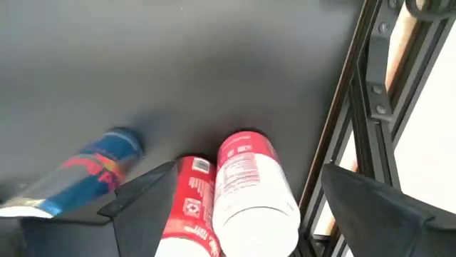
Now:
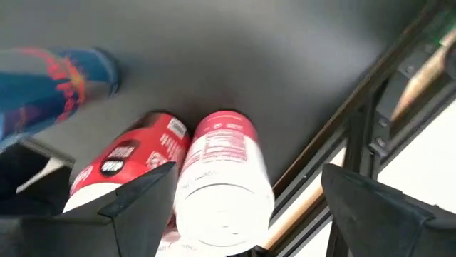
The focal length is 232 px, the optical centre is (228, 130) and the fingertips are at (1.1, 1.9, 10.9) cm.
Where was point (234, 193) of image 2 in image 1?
[258, 214]
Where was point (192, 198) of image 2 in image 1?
[227, 227]
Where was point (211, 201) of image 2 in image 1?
[242, 225]
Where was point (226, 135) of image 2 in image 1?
[239, 161]
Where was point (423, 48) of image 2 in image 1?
[388, 3]
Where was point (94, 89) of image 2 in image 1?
[125, 164]
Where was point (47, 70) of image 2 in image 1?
[87, 171]
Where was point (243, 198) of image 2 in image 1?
[267, 217]
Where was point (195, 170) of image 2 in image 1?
[222, 204]
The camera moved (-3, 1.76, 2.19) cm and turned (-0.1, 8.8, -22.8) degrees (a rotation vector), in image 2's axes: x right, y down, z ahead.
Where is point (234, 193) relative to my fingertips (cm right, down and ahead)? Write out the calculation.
Same point in image 1: (258, 214)
Lens distortion: small
Corrected for the turn = (258, 214) rotated by (0.1, -8.8, 22.8) degrees = (188, 212)
Disparity in x = 188 - 234 = -46 px
Pixels from centre = 188 - 228 = -40 px
Depth = (focal length * move right - pixels from centre * move ahead) / disparity = (232 * (-3) - (-40) * 2.19) / (-46) = (-696 - (-87.6)) / (-46) = -608.4 / (-46) = 13.2 cm
Right of the camera = (x - centre x) * depth / focal length = (234 - 228) * 13.2 / 232 = 0.3 cm
Down from the camera = (y - centre y) * depth / focal length = (193 - 130) * 13.2 / 232 = 3.6 cm
Offset = (right, down, depth) - fingertips = (0.3, 3.6, 13.2) - (1.1, 1.9, 10.9) = (-0.8, 1.7, 2.3) cm
If I closed now, would that point be between the fingertips? no
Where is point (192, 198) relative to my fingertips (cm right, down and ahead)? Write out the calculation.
Same point in image 1: (227, 227)
Lens distortion: small
Corrected for the turn = (227, 227) rotated by (0.1, -8.8, 22.8) degrees = (153, 214)
Disparity in x = 153 - 192 = -39 px
Pixels from centre = 153 - 228 = -75 px
Depth = (focal length * move right - pixels from centre * move ahead) / disparity = (232 * (-3) - (-75) * 2.19) / (-39) = (-696 - (-164.25)) / (-39) = -531.75 / (-39) = 13.6 cm
Right of the camera = (x - centre x) * depth / focal length = (192 - 228) * 13.6 / 232 = -2.1 cm
Down from the camera = (y - centre y) * depth / focal length = (198 - 130) * 13.6 / 232 = 4.0 cm
Offset = (right, down, depth) - fingertips = (-2.1, 4.0, 13.6) - (1.1, 1.9, 10.9) = (-3.2, 2.1, 2.7) cm
If I closed now, would that point be between the fingertips? no
